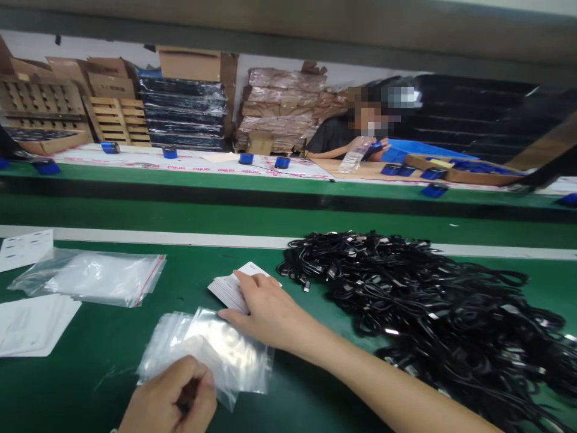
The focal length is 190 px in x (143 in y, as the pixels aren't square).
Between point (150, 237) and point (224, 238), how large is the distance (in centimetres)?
15.7

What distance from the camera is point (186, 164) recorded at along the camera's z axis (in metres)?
0.68

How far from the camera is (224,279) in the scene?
272 mm

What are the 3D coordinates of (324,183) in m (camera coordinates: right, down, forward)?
(0.132, -0.173, 0.816)

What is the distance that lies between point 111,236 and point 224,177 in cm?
45.5

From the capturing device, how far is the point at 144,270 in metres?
0.25

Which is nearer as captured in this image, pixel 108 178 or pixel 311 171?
pixel 108 178

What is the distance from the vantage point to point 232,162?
0.78 metres

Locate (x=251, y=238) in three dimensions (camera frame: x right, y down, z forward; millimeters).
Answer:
(-80, 64, 404)

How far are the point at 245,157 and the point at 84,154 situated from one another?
660 millimetres

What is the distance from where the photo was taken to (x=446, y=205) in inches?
34.96

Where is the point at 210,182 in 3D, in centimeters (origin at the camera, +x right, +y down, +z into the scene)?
(-27.9, -16.4, 63.6)

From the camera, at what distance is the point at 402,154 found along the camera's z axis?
1.45m

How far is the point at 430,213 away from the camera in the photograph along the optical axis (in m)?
0.89

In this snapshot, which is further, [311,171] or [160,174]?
[311,171]

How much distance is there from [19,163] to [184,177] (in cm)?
52.4

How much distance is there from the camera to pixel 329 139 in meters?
1.16

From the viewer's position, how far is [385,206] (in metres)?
0.86

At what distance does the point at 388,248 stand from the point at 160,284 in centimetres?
41.3

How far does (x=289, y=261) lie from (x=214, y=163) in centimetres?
64.2
